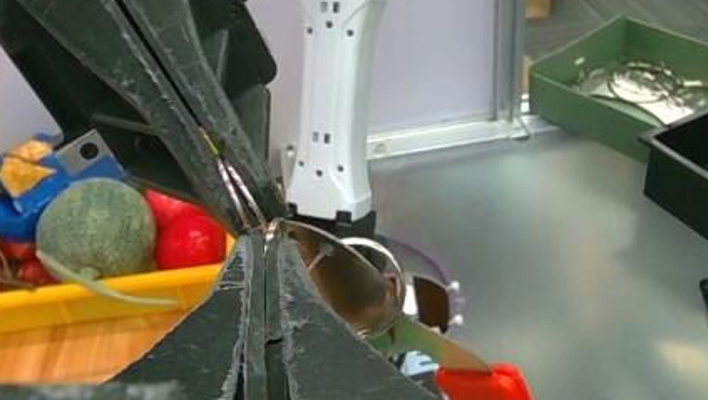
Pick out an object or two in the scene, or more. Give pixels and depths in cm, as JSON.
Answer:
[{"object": "grey-silver curved strap", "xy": [352, 283], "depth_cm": 17.1}, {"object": "green melon", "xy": [96, 226], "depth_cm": 68.6}]

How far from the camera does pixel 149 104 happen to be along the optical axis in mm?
171

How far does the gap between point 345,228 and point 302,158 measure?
0.068 metres

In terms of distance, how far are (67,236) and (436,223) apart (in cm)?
39.2

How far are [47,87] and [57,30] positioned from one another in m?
0.041

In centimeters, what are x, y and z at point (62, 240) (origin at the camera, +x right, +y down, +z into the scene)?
(-28.6, 4.0, 68.4)

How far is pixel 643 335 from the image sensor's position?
2.220 ft

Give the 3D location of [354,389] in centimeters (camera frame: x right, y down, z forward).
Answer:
(0.0, 2.1, 8.1)

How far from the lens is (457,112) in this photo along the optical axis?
3.137 feet

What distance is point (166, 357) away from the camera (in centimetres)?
8.6

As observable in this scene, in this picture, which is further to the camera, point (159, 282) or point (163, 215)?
point (163, 215)

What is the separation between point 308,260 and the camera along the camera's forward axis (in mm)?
167

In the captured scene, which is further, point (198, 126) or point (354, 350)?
point (198, 126)

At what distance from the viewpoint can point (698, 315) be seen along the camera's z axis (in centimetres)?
69.0

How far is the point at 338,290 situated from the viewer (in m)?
0.172

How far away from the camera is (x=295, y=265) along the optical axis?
13.1cm

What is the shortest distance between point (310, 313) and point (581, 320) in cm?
63.3

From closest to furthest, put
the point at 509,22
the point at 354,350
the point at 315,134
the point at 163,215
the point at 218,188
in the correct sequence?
the point at 354,350, the point at 218,188, the point at 315,134, the point at 163,215, the point at 509,22
